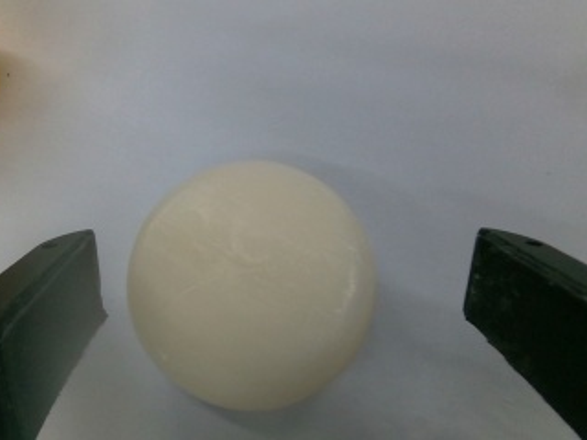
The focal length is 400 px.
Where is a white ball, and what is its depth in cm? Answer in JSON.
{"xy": [252, 279], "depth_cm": 10.0}
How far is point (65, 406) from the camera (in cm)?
13.0
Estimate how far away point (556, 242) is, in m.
0.128
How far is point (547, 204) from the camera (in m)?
0.132
